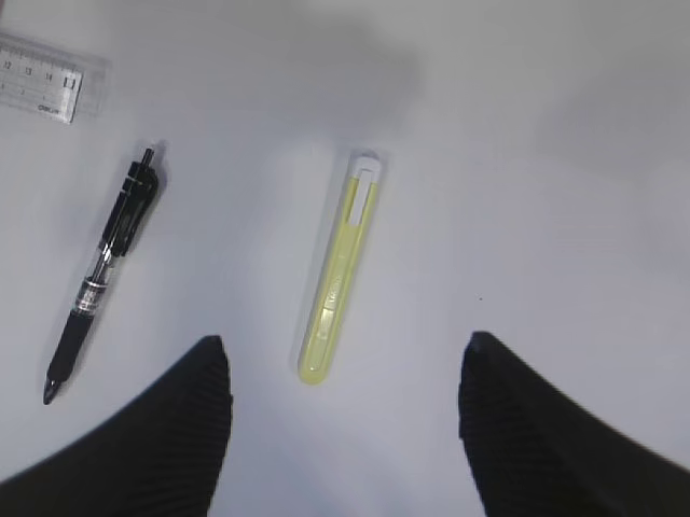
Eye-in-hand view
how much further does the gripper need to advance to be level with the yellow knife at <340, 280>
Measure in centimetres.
14.9 cm
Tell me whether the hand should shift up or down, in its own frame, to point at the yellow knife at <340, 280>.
down
